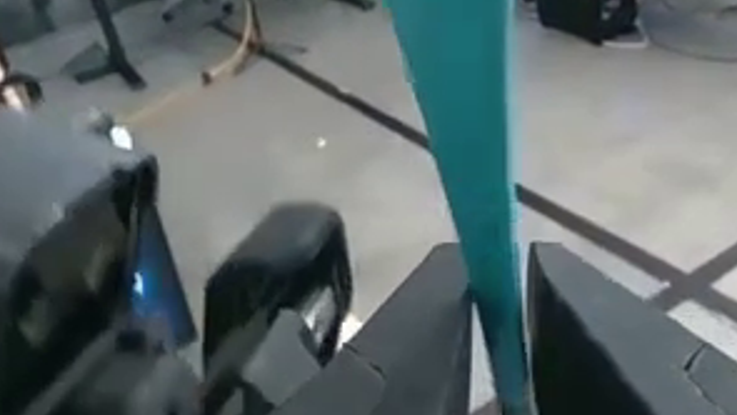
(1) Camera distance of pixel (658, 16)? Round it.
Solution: about 3.6 m
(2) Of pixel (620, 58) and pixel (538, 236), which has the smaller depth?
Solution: pixel (538, 236)
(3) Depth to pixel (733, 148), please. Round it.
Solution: about 2.6 m
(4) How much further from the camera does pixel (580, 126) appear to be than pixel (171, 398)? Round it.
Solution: about 2.8 m
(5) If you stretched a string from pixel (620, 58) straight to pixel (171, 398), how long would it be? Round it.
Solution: about 3.5 m
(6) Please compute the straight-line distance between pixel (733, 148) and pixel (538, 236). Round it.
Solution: about 0.8 m
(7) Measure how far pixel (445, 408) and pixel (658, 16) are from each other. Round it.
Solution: about 3.9 m
